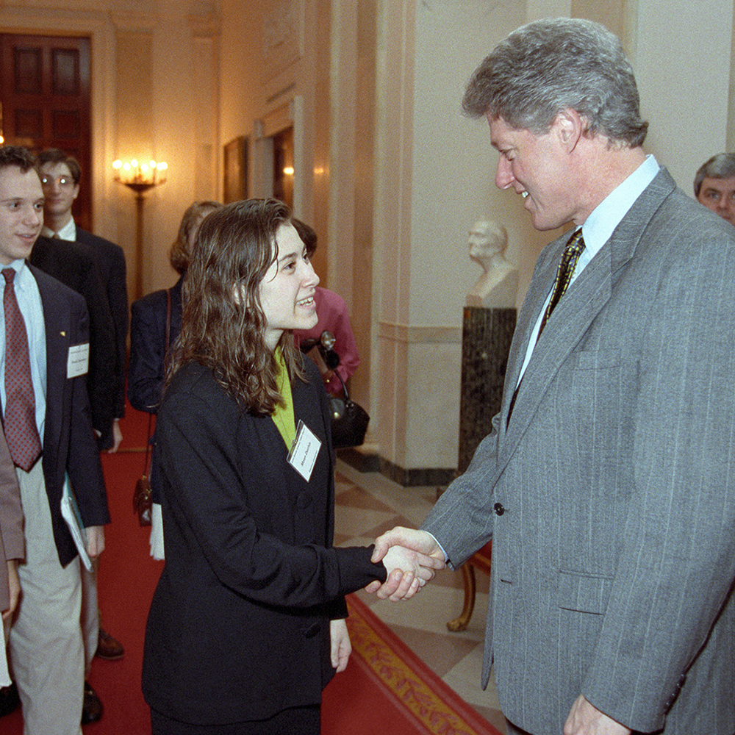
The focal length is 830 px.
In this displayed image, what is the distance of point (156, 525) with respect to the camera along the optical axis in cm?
293

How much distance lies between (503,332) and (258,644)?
356 centimetres

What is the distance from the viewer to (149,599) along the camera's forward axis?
4062mm

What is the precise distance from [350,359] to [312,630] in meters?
2.85

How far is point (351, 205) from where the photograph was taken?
734 centimetres

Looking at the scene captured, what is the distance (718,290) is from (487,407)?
3.88 metres

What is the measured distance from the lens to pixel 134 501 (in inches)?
123

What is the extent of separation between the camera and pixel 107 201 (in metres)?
12.8

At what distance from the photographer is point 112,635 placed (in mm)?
3684

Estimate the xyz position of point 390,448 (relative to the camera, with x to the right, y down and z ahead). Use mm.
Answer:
(183, 642, 6543)

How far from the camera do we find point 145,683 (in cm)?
170

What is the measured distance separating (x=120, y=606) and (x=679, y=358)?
11.4 ft

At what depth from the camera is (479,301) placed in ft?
16.2

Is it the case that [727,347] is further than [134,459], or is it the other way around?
[134,459]

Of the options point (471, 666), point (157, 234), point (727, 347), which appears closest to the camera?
point (727, 347)

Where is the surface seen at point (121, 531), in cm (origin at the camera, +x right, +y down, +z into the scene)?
(-154, 102, 517)

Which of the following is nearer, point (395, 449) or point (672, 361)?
point (672, 361)

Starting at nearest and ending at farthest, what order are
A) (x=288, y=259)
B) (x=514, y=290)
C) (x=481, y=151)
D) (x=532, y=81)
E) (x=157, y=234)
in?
(x=532, y=81) → (x=288, y=259) → (x=514, y=290) → (x=481, y=151) → (x=157, y=234)

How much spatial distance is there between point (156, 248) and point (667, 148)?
10607mm

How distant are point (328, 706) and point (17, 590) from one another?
1391 mm

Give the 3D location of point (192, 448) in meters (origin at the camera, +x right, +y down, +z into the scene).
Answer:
(-0.33, 0.15, 1.57)

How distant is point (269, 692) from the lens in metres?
1.67

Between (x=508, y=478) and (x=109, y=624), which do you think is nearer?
(x=508, y=478)
